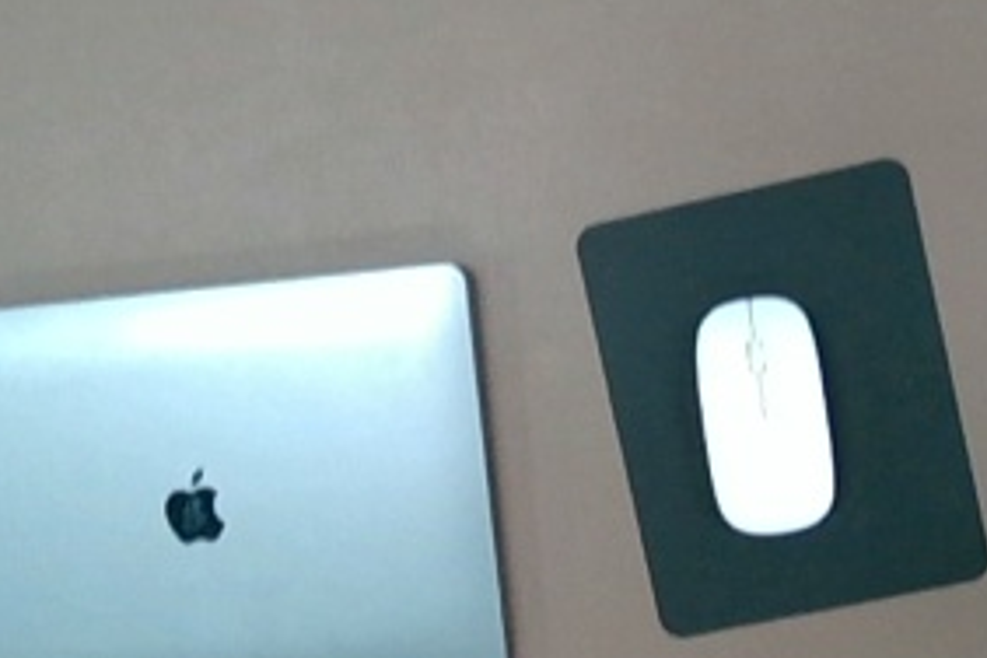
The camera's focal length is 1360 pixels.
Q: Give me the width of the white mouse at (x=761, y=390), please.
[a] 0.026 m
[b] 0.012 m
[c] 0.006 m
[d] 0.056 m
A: [d] 0.056 m
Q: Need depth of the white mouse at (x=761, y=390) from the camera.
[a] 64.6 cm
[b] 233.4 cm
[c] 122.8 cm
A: [a] 64.6 cm
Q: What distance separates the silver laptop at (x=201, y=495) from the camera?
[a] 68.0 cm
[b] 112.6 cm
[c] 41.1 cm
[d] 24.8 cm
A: [a] 68.0 cm
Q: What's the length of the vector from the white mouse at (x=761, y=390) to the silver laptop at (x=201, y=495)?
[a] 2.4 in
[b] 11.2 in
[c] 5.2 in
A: [b] 11.2 in
